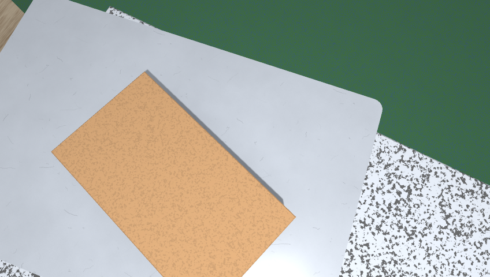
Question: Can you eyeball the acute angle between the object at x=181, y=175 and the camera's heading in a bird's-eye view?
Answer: 46 degrees

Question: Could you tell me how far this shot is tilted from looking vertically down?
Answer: 15 degrees

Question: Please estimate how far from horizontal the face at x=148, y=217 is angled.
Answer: 0 degrees

